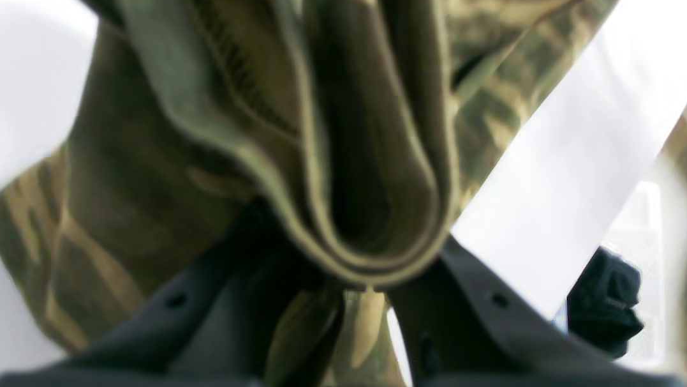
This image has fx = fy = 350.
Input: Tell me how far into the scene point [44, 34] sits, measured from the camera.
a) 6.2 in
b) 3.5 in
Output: a) 6.2 in
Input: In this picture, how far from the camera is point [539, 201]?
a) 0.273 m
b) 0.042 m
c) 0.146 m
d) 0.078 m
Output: a) 0.273 m
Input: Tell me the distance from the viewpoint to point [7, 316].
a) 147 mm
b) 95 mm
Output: a) 147 mm
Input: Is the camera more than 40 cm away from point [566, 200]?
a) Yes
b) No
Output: b) No
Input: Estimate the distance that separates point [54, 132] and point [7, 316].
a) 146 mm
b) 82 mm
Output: b) 82 mm
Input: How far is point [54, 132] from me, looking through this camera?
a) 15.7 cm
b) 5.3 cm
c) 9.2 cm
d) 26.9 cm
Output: a) 15.7 cm
